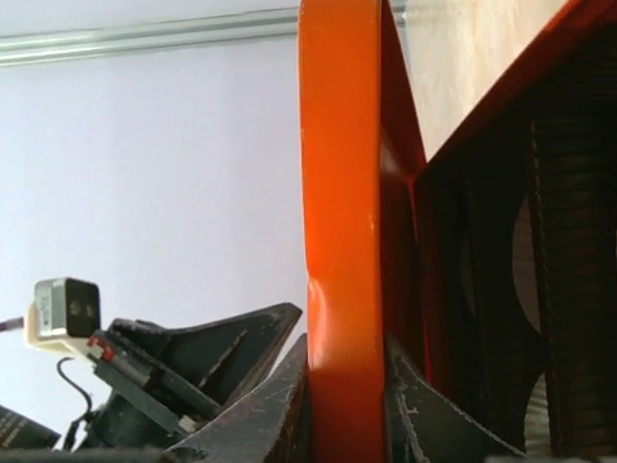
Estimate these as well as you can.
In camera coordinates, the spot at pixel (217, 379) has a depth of 36.0 centimetres.
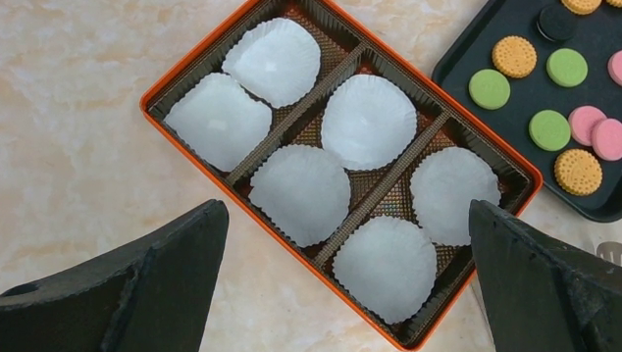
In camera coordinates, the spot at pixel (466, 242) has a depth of 38.5 centimetres.
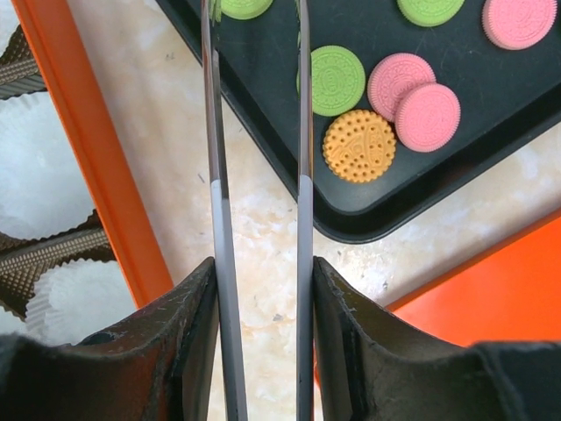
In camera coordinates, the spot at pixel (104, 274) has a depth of 27.3 centimetres.
